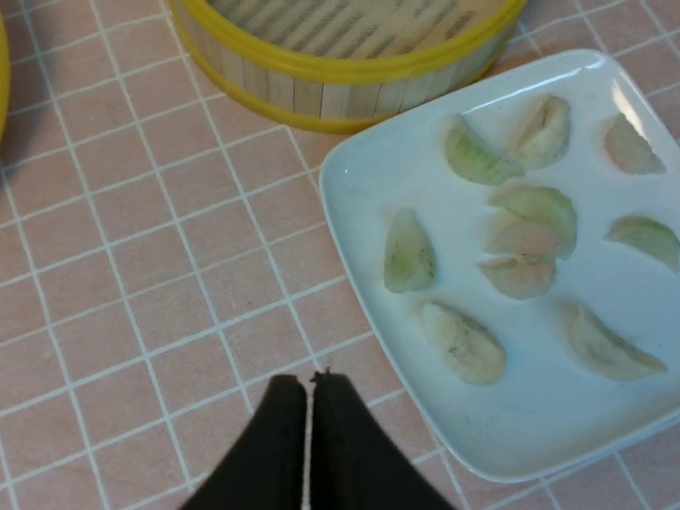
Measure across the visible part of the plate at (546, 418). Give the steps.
True size ≈ 24.1 cm
Edge pixels: (468, 87), (632, 443)
Apparent size = √((632 − 468)² + (443 − 87)²) = 392 px
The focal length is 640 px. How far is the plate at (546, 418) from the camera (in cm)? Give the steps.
Depth = focal length × true size ÷ apparent size = 640 × 24.1 ÷ 392 = 39.3 cm
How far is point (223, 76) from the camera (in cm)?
43.8
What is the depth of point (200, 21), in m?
0.40
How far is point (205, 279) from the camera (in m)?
0.41
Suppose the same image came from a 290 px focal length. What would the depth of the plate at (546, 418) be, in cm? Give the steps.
Depth = focal length × true size ÷ apparent size = 290 × 24.1 ÷ 392 = 17.8 cm
